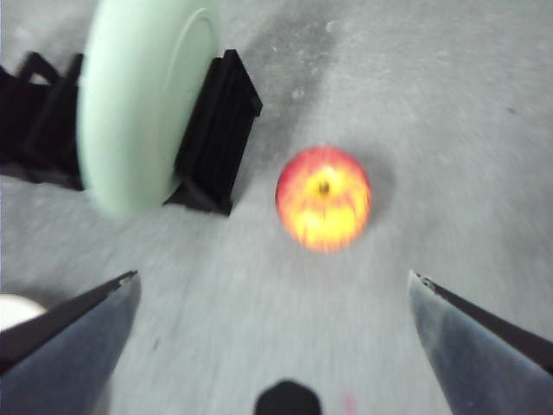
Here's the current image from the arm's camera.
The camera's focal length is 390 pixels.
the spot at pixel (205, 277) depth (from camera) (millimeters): 335
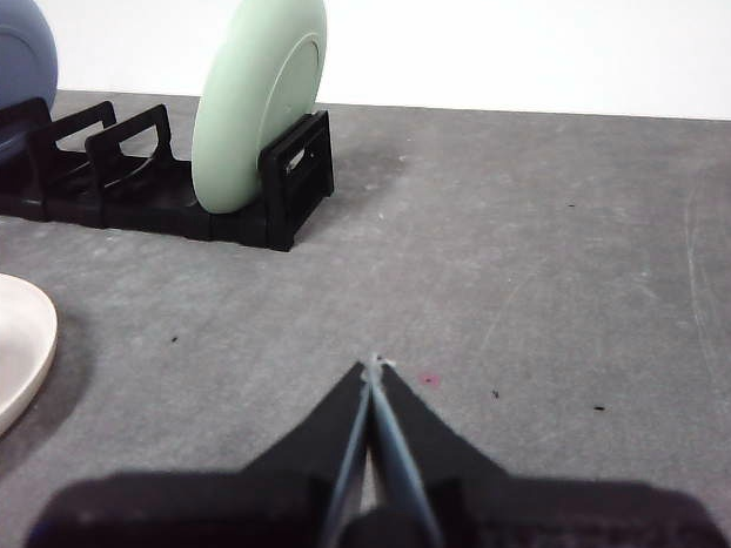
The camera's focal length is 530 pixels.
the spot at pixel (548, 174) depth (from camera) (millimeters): 524
